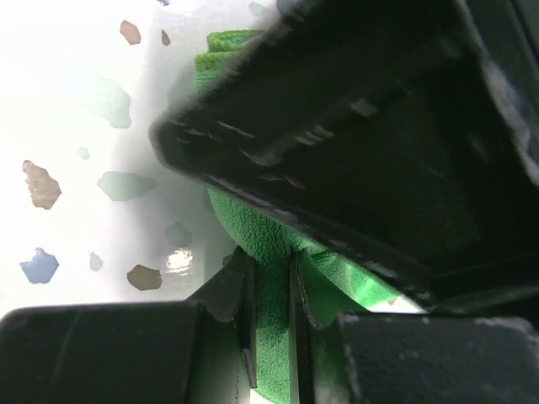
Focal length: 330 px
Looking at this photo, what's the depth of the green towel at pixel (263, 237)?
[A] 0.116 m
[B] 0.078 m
A

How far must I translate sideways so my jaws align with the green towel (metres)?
left by 0.003 m

